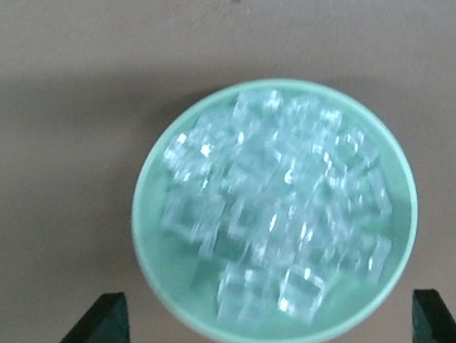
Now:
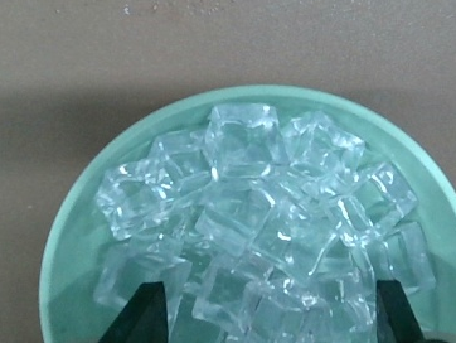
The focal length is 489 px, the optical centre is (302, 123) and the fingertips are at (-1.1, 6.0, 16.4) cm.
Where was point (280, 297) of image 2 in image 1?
[286, 220]
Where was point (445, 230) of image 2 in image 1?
[395, 175]
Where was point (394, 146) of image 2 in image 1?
[361, 118]
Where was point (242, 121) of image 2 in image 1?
[258, 101]
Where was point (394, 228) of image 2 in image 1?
[364, 172]
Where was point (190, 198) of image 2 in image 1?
[224, 154]
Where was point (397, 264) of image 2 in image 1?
[365, 197]
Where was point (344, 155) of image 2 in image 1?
[328, 124]
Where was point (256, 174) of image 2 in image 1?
[268, 137]
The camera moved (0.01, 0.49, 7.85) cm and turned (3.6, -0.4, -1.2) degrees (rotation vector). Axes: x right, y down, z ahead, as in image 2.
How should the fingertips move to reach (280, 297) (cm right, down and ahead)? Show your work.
Match in image 1: (286, 220)
Lens distortion: small
With the camera's turn undone = (286, 220) rotated by (-3.6, 0.4, 1.2) degrees = (287, 252)
Shift in y = 252 - 297 = -45 px
Pixels from centre = 252 - 123 = 129 px
Depth = (focal length * move down - pixels from centre * move ahead) / shift = (489 * 0.49 - 129 * 7.85) / (-45) = (239.61 - 1012.65) / (-45) = -773.04 / (-45) = 17.2 cm
Right of the camera = (x - centre x) * depth / focal length = (280 - 302) * 17.2 / 489 = -0.8 cm
Down from the camera = (y - centre y) * depth / focal length = (297 - 123) * 17.2 / 489 = 6.1 cm
Offset = (right, down, depth) - fingertips = (-0.8, 6.1, 17.2) - (-1.1, 6.0, 16.4) = (0.3, 0.1, 0.8) cm
If I closed now, would that point be between the fingertips? maybe
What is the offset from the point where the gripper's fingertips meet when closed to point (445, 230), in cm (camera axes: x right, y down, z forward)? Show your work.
Match in image 1: (395, 175)
Lens distortion: small
With the camera's turn undone = (395, 175) rotated by (-3.6, 0.4, 1.2) degrees = (398, 208)
Shift in x = 398 - 445 = -47 px
Pixels from centre = 398 - 302 = 96 px
Depth = (focal length * move right - pixels from centre * move ahead) / shift = (489 * 0.01 - 96 * 7.85) / (-47) = (4.89 - 753.6) / (-47) = -748.71 / (-47) = 15.9 cm
Right of the camera = (x - centre x) * depth / focal length = (445 - 302) * 15.9 / 489 = 4.6 cm
Down from the camera = (y - centre y) * depth / focal length = (230 - 123) * 15.9 / 489 = 3.5 cm
Offset = (right, down, depth) - fingertips = (4.6, 3.5, 15.9) - (-1.1, 6.0, 16.4) = (5.7, -2.5, -0.5) cm
If I closed now, would that point be between the fingertips? no
